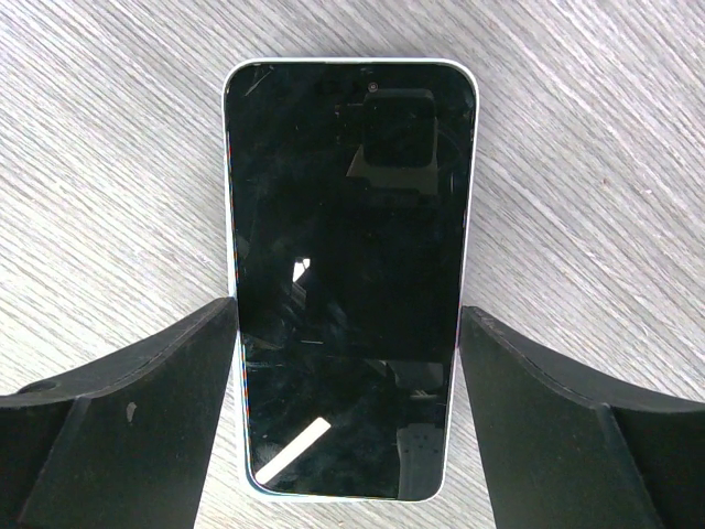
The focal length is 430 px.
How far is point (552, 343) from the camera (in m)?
0.174
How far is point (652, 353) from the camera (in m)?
0.176
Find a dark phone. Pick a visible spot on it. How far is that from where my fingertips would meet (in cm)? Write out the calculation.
Where the fingertips would meet: pixel (346, 316), depth ~ 14.9 cm
Dark phone: pixel (350, 157), depth ~ 13.4 cm
Forward = object depth - fingertip depth = 13.4 - 14.9 = -1.5 cm
Right of the fingertips ~ 0.2 cm
Down from the fingertips ~ -5.1 cm
Straight-line distance = sqrt(forward**2 + right**2 + down**2) = sqrt((-1.5)**2 + 0.2**2 + (-5.1)**2) = 5.3 cm
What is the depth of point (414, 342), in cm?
15.1
